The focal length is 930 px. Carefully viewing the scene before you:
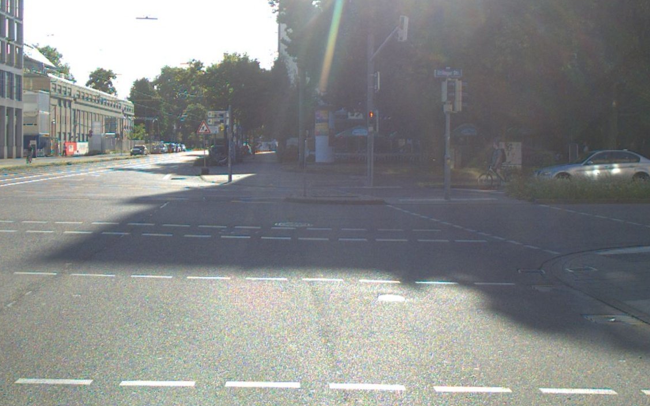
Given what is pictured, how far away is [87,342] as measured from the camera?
7491 millimetres

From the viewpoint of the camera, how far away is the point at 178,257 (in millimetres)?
13286

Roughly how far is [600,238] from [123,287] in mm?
9792

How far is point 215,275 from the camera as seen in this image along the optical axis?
37.9 feet

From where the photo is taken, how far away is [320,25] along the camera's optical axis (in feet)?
158

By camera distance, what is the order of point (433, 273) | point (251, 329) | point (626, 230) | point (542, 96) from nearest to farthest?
1. point (251, 329)
2. point (433, 273)
3. point (626, 230)
4. point (542, 96)

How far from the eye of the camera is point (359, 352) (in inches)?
290

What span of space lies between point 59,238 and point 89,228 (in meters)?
1.76

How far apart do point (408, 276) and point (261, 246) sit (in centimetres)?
384

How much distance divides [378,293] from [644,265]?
14.3ft

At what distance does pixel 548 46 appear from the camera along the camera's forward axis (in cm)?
4433

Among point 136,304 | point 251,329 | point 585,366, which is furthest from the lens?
point 136,304

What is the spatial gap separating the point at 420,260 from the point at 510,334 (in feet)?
17.3

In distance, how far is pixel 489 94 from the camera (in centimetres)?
4446

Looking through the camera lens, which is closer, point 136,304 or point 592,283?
point 136,304

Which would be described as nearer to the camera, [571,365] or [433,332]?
[571,365]

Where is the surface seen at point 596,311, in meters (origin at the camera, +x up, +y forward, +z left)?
(-1.05, 9.60, -2.75)

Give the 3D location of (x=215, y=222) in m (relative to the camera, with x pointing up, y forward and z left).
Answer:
(-0.38, 19.01, 2.24)

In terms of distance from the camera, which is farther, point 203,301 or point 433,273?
point 433,273

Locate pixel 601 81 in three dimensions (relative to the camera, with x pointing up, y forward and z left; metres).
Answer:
(6.19, 49.75, -14.75)

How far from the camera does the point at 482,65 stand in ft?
142

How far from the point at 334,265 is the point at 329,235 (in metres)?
4.28

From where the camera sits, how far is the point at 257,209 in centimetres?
2209
